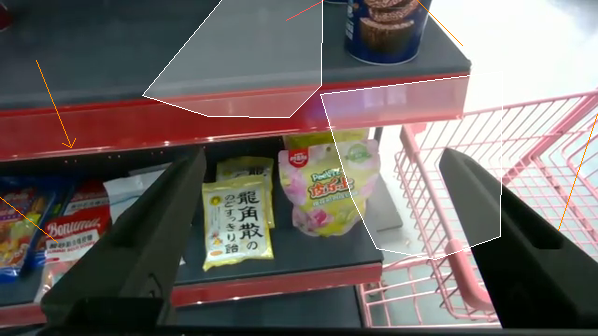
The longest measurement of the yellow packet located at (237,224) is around 17.2 cm.
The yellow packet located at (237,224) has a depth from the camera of 61.1 cm.
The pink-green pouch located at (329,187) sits 53.6 cm from the camera.
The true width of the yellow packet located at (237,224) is 12.1 cm.
